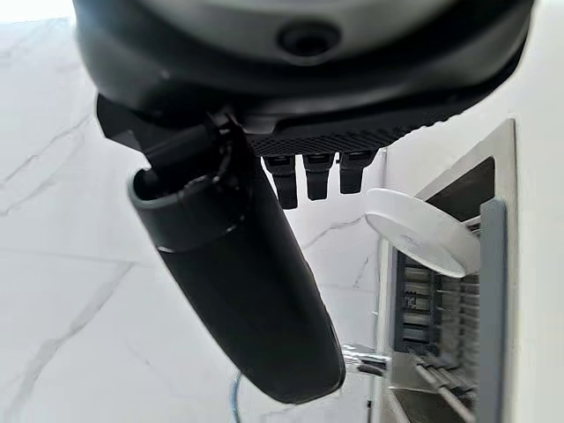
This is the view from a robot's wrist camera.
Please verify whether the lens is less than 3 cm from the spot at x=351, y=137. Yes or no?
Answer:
no
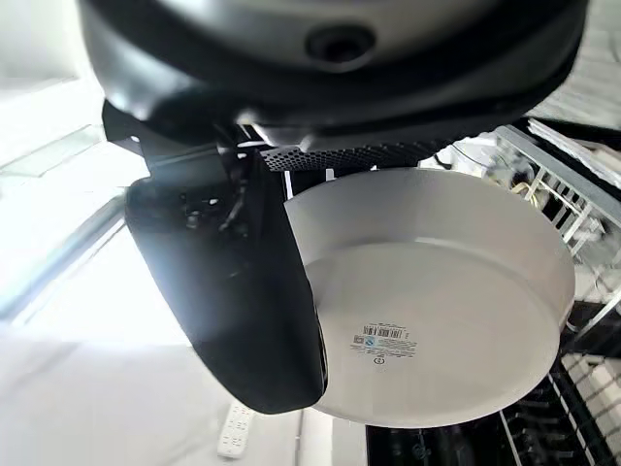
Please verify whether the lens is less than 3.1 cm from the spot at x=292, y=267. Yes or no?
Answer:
no
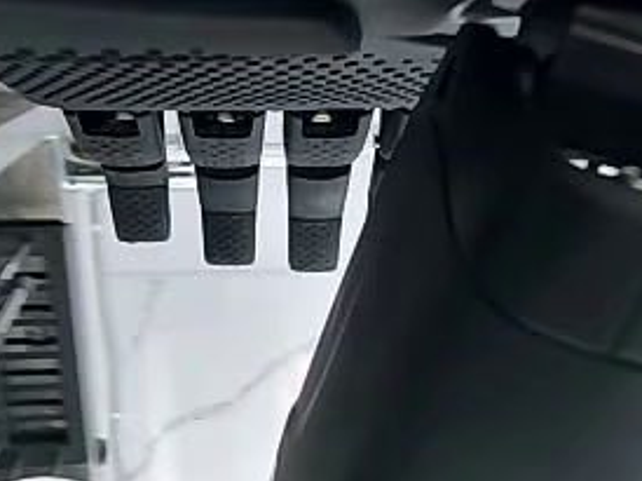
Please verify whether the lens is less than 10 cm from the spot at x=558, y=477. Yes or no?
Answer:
yes
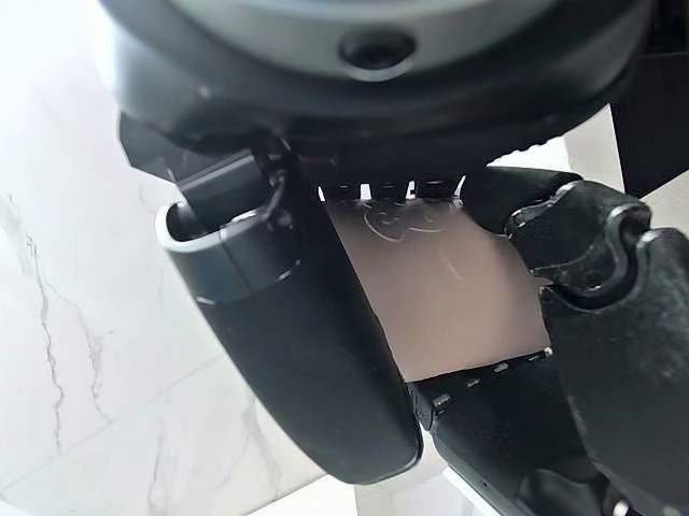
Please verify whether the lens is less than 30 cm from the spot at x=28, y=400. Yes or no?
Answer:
no
